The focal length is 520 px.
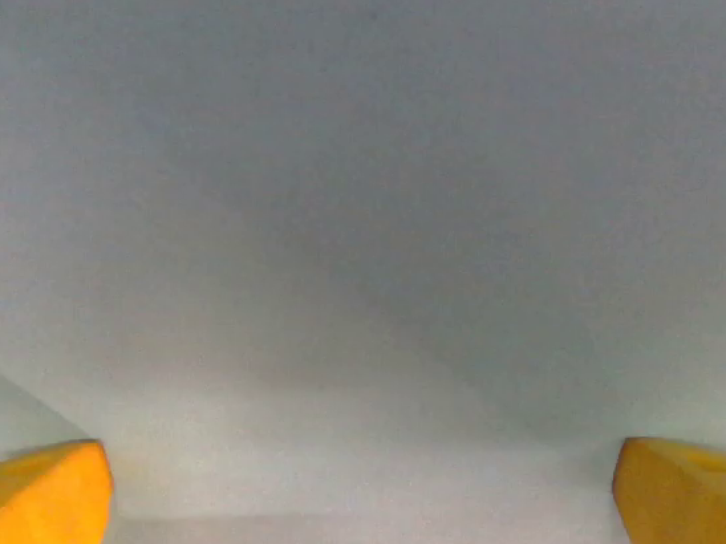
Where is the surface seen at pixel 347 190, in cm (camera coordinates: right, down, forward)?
(-0.2, -1.1, 7.1)

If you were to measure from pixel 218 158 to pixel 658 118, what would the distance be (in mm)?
57

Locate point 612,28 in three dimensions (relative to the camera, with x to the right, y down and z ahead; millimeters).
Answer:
(30, -29, 62)

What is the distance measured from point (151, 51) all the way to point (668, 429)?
0.320 feet

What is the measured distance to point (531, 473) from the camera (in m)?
0.09

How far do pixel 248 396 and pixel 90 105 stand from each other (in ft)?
0.16

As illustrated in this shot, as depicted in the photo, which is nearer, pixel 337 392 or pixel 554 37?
pixel 554 37

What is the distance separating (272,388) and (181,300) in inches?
0.81

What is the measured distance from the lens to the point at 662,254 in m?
0.07

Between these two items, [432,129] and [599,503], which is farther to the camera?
[599,503]

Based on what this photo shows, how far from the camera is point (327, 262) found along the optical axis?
0.247 ft

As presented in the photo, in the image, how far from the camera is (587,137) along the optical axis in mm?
68

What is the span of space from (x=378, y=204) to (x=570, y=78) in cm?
2.9

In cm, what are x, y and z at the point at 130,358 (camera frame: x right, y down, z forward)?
(-3.7, 1.4, 8.3)

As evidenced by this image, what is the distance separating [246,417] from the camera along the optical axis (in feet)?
0.29

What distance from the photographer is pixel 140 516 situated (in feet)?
0.32

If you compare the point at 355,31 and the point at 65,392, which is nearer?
the point at 355,31

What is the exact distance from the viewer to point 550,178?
0.230ft

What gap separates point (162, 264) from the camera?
76 mm

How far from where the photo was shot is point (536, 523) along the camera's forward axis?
0.320 feet

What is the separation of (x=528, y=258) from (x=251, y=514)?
69mm
